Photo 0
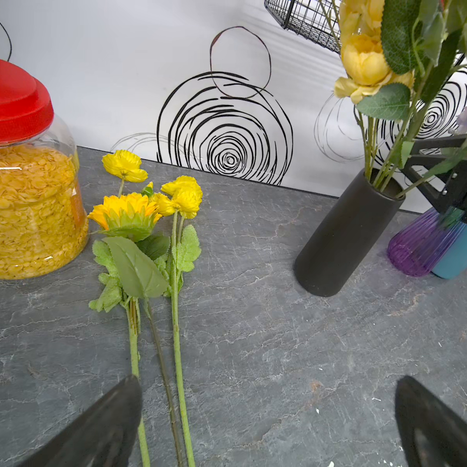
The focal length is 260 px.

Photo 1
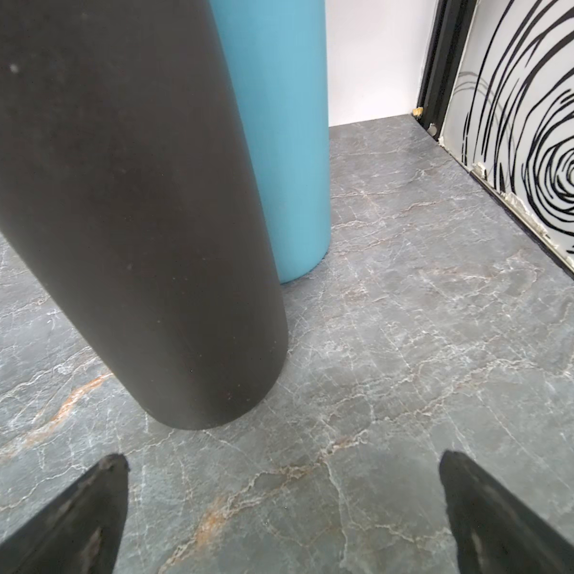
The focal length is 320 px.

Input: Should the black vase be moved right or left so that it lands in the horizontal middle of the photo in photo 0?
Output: left
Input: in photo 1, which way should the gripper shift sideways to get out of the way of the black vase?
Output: right
